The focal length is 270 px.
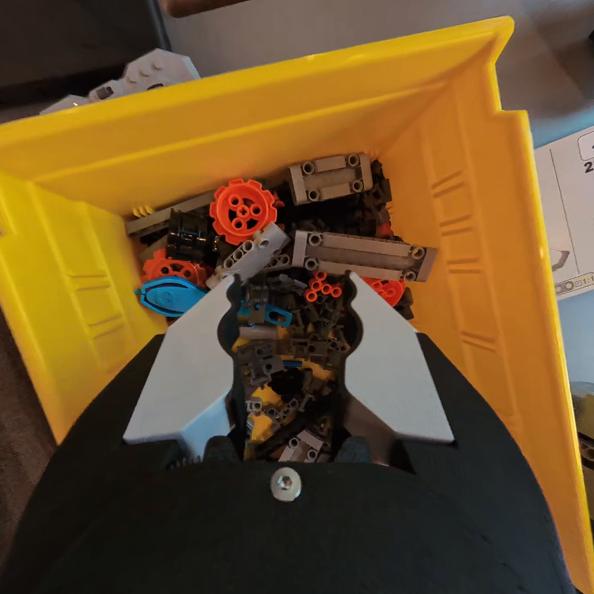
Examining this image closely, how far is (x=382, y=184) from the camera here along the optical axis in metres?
0.19

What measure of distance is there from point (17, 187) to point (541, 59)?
35.4 centimetres

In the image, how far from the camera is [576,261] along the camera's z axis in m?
0.22

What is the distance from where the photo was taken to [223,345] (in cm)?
9.3

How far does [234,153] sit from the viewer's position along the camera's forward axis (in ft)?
0.45

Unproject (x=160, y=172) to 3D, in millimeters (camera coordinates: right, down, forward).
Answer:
(-69, -63, 134)

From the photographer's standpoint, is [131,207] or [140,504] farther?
[131,207]

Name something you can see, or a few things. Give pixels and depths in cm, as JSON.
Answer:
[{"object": "light grey beam", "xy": [251, 253], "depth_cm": 15.3}, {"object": "long grey beam block", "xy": [361, 256], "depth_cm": 15.9}, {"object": "small orange connector", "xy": [321, 288], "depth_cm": 17.7}, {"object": "orange toothed wheel", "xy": [242, 215], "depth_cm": 16.1}, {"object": "paper", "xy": [580, 218], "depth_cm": 21.6}]

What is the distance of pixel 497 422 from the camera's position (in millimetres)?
65

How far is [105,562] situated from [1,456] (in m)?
1.35

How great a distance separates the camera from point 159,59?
0.15 meters

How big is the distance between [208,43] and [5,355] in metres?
1.14

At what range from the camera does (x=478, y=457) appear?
2.28 inches

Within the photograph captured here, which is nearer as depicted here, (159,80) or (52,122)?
(52,122)

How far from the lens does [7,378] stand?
0.84 metres

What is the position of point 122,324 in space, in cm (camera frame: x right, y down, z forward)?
(-9.7, 1.5, 14.6)

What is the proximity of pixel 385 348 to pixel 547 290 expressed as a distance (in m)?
0.09

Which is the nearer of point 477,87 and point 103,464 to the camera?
point 103,464
